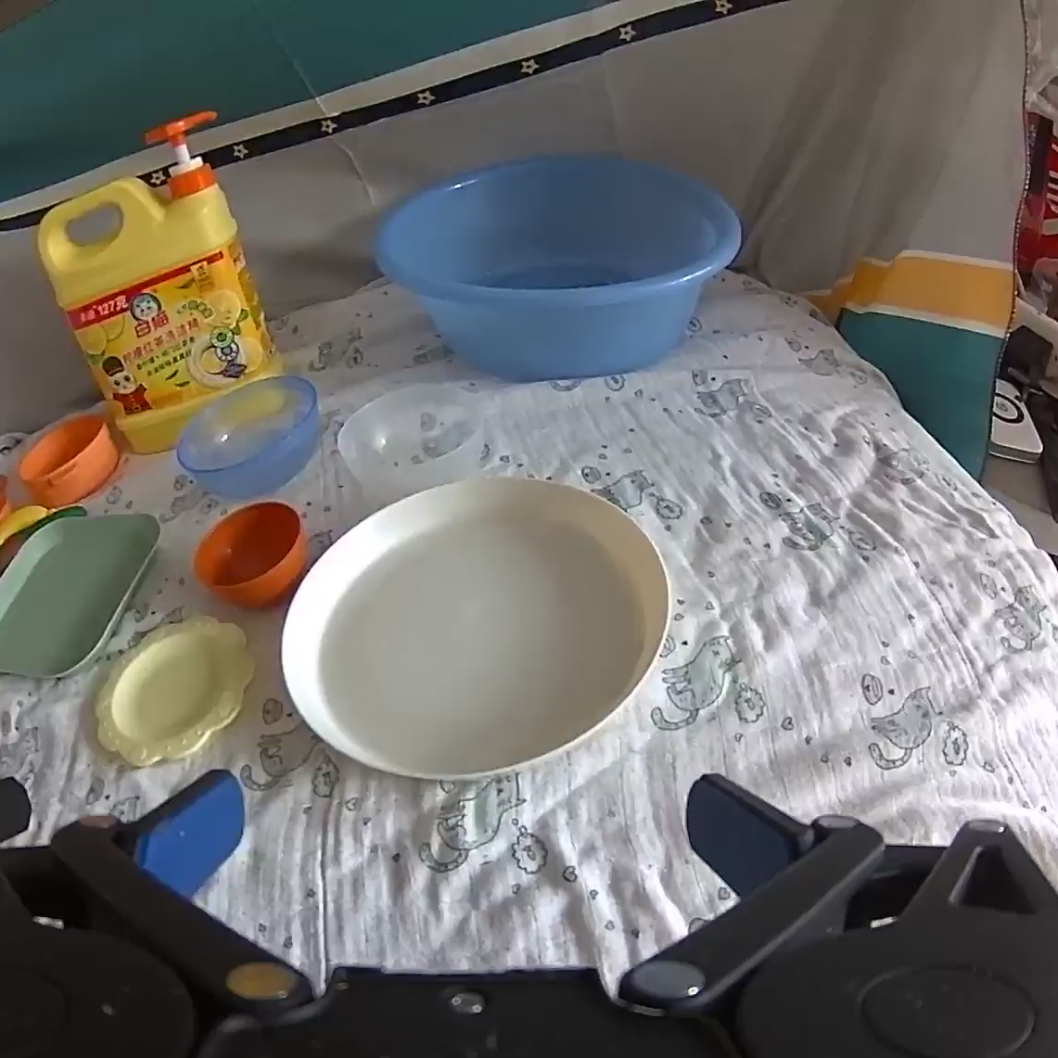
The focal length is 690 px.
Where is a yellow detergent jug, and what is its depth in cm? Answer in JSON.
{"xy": [160, 303], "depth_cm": 43.7}
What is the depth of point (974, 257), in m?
0.366
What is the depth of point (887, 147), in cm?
42.1
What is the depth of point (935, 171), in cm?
37.7
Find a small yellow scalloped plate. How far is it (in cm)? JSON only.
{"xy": [182, 684], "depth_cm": 35.4}
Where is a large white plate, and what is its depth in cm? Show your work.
Position in the image: (480, 625)
Endpoints: (288, 690), (663, 565)
Span in the image = sqrt((663 - 288)^2 + (690 - 565)^2) = 395 px
Physical span: about 18.9 cm
Distance = focal length * physical span / span in the image = 690 * 18.9 / 395 = 33.0 cm
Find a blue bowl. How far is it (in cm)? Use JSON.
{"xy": [557, 265], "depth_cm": 57.9}
